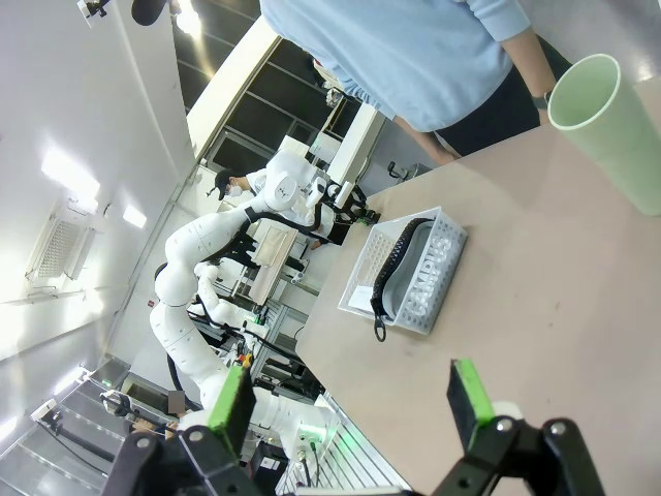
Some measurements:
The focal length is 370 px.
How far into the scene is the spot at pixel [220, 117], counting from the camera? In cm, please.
507.7

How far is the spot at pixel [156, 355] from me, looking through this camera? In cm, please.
496.4

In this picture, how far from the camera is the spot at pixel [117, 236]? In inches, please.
160.0

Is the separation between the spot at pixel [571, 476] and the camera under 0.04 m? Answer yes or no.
no

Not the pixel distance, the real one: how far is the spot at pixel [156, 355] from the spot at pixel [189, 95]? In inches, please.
151.5

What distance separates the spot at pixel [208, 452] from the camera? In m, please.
0.081

